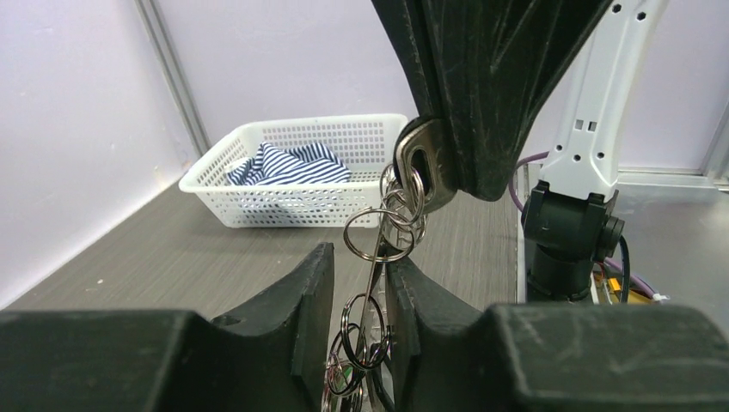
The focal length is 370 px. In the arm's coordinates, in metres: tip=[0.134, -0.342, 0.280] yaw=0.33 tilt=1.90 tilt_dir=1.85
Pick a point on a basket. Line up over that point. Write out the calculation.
Basket: at (317, 205)
Where the gripper would land: below the image
Offset right in the image ≈ -0.092 m
Offset up in the image ≈ 0.363 m
Image right, in the arm's axes = (cos(yaw), sin(yaw)) = (cos(0.33), sin(0.33)) = (0.946, 0.324)
Image up, in the arm's axes = (-sin(yaw), cos(yaw)) = (-0.324, 0.946)
Move = offset right × image right + offset up × image up = -0.092 × (0.946, 0.324) + 0.363 × (-0.324, 0.946) = (-0.205, 0.314) m
Goal = tip + move = (0.134, -0.342) + (-0.205, 0.314) = (-0.071, -0.028) m
Distance to move = √((-0.205)² + 0.314²) = 0.375 m
Lined up to begin with (within 0.02 m)? 0.375 ≥ 0.02, so no
